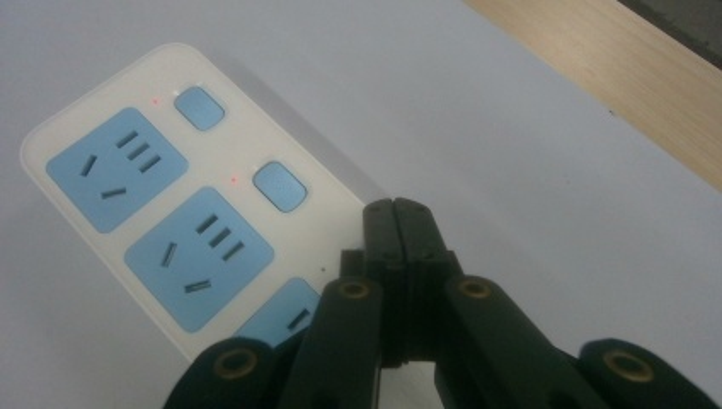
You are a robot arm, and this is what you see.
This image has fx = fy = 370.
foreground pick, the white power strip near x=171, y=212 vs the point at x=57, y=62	the white power strip near x=171, y=212
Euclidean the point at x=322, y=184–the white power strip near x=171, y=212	4.9 cm
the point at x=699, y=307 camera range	15.0 cm
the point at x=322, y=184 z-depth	12.5 cm
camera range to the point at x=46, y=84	16.2 cm
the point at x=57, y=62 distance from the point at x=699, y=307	29.5 cm
